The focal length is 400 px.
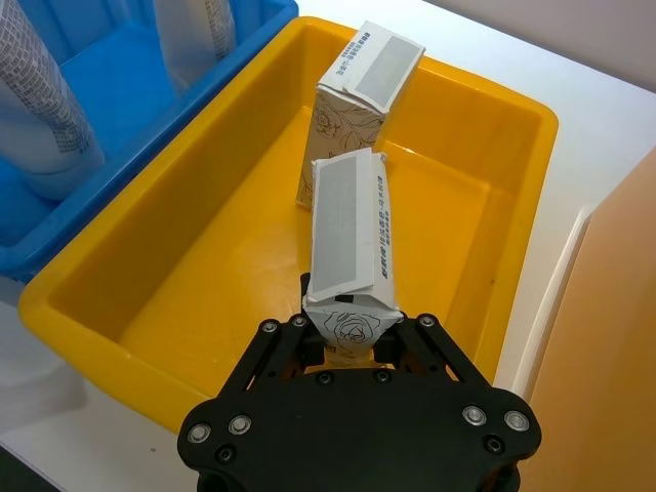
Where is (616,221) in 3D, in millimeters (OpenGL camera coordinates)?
(172, 14, -239)

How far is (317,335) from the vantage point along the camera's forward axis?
14.9 cm

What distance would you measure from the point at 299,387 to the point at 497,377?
156mm

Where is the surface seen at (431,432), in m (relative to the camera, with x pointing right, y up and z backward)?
(0.025, -0.047, -0.100)

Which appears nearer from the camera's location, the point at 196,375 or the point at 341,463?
the point at 341,463

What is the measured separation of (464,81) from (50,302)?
0.241m

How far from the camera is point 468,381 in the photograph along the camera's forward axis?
0.127 meters

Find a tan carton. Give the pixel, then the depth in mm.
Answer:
[349,241], 134 mm

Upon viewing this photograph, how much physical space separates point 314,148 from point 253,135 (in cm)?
7.0

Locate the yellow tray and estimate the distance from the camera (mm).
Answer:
(431, 236), 265 mm

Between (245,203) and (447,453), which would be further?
(245,203)

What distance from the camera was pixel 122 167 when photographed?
0.186 metres

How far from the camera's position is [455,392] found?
0.361ft

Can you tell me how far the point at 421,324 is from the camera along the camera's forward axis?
0.485ft

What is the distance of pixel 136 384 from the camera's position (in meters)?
0.145

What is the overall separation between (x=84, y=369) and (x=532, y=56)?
0.443 meters

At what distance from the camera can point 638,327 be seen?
0.510 ft

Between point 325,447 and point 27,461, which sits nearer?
point 325,447

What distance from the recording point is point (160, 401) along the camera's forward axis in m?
0.142
